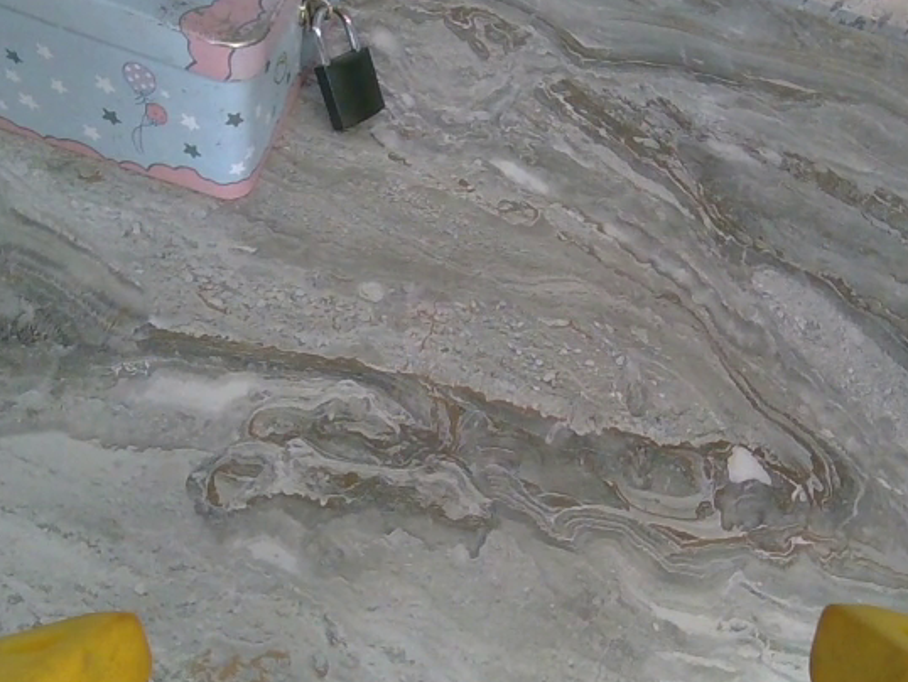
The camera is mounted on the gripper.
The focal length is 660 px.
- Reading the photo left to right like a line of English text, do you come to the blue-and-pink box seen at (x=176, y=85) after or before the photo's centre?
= before
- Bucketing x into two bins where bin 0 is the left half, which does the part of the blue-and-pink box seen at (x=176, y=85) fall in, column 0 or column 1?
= column 0
